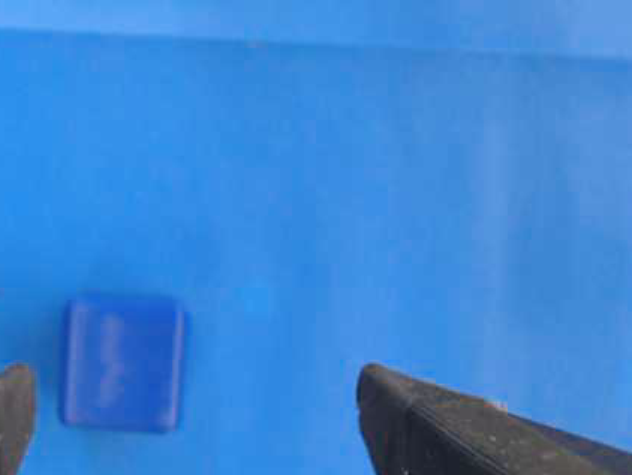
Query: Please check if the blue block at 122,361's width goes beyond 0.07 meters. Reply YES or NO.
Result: NO
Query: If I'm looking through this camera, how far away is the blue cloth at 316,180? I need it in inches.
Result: around 13.1 inches
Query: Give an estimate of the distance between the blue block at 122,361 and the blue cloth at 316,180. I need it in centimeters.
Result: around 9.7 centimeters
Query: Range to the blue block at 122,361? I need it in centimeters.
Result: around 29.6 centimeters
